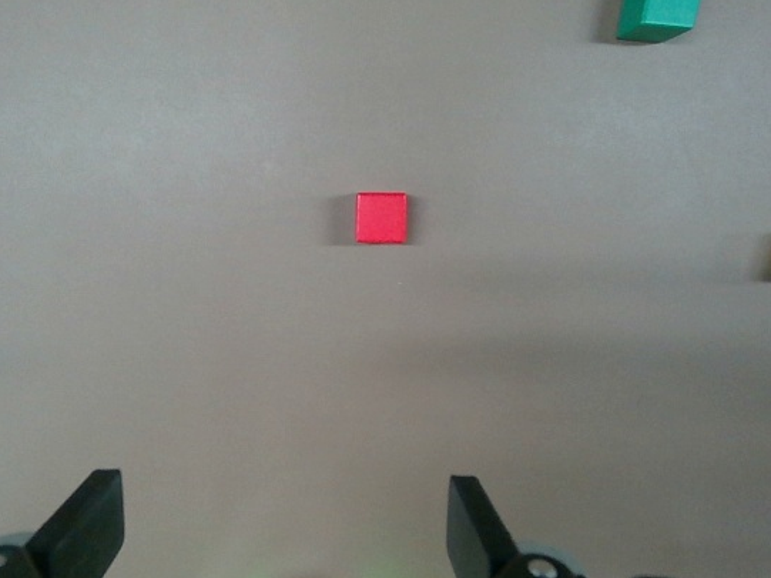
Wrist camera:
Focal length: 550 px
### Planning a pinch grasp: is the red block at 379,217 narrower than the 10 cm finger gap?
Yes

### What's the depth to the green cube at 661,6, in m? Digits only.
0.503

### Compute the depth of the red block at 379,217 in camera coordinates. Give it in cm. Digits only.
55.6

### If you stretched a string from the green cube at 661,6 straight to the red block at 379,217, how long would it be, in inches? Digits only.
12.6

